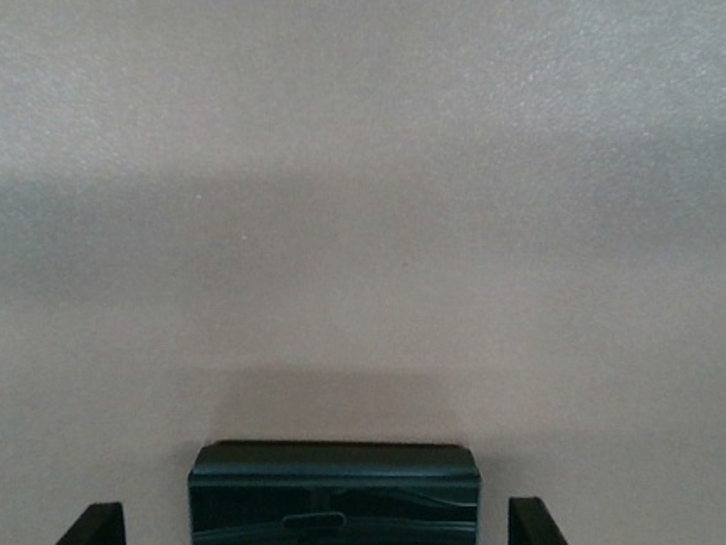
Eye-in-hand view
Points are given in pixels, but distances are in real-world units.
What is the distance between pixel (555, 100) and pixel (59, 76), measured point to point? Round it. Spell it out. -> Twelve centimetres
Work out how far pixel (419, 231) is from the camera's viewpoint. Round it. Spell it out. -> Sixteen centimetres
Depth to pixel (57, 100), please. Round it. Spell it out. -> Fifteen centimetres
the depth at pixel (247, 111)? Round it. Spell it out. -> Fifteen centimetres
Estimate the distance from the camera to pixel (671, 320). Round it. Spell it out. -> Sixteen centimetres
